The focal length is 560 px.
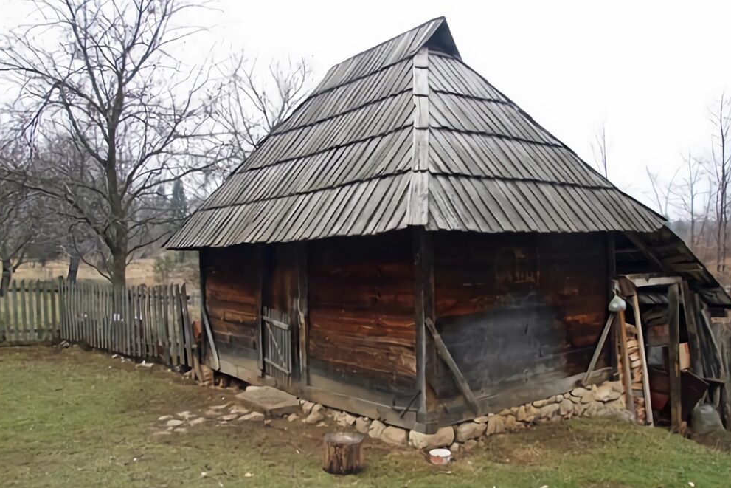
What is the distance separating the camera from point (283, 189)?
7.62 meters

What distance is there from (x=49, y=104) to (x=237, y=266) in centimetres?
745

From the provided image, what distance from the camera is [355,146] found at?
23.2ft

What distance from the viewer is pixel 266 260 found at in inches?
316

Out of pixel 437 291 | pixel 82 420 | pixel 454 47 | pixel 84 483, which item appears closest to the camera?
pixel 84 483

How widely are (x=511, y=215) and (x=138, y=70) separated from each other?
38.5 ft

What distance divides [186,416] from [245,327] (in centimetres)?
174

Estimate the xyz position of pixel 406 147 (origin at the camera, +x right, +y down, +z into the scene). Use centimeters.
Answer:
(46, -107, 614)

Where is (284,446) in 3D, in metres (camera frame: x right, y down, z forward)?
(-0.88, 2.20, 6.05)

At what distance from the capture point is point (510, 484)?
4.90 m

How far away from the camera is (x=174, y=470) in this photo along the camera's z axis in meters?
5.24

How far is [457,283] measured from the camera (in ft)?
19.8

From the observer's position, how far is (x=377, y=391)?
20.5 feet

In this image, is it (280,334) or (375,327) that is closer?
(375,327)

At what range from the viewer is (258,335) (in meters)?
8.21

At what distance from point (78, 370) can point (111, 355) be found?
157 centimetres

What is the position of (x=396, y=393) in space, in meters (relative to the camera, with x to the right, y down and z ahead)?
(0.34, 1.61, 5.99)

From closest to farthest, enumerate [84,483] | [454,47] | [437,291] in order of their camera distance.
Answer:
1. [84,483]
2. [437,291]
3. [454,47]

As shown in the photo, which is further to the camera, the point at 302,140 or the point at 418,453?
the point at 302,140

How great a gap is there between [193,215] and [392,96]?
4.18 metres

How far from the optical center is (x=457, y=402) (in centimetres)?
592

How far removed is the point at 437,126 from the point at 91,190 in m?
11.0
